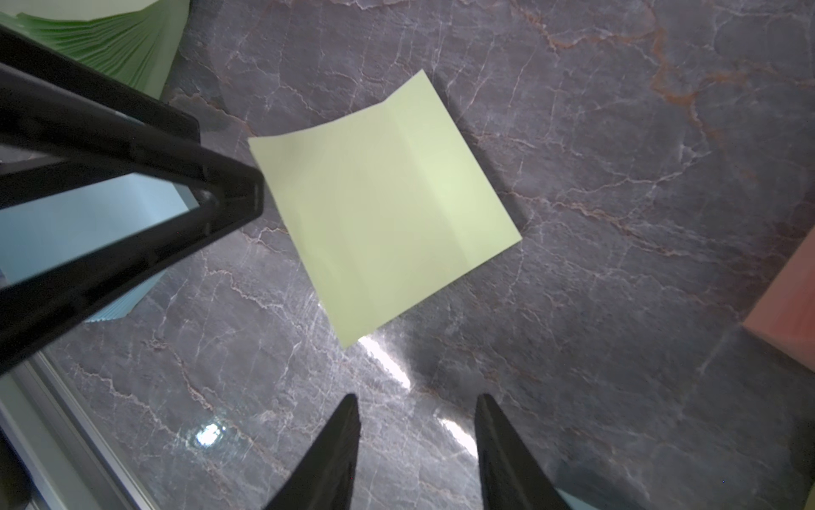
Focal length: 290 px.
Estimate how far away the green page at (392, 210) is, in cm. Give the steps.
Actual size ≈ 8.6 cm
Endpoints: (348, 116), (432, 293)
Size in the image = sqrt((432 - 348)^2 + (293 - 116)^2) = 196 px
Distance from the camera = focal length * actual size / size in the image = 290 * 8.6 / 196 = 12.7 cm
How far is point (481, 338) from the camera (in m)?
0.123
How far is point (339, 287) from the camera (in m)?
0.130
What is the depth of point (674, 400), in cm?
10.8
